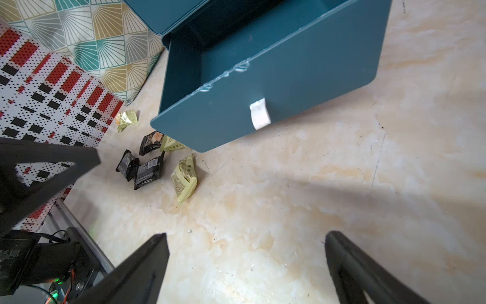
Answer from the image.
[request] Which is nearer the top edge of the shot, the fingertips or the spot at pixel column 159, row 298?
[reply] the fingertips
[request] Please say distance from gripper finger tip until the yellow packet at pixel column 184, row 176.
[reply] 201 mm
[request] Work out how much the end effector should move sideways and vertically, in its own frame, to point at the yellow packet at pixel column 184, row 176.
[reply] 97 mm left, then 69 mm down
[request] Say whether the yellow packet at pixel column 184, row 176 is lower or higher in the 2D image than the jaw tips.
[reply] higher
